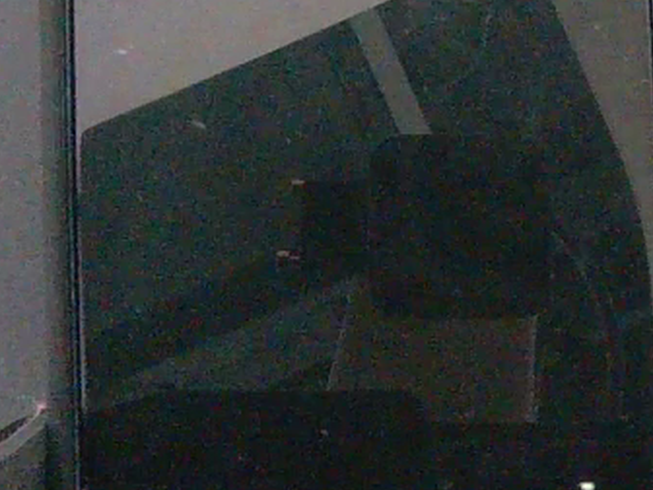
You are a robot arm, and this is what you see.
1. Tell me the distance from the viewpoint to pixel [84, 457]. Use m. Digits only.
0.099
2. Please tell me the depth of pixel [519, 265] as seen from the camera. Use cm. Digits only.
9.3
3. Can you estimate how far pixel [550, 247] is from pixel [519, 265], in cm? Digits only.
0.5
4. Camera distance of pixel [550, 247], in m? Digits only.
0.093
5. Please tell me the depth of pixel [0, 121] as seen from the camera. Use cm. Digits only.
10.3
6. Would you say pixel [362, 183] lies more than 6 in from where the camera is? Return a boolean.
False
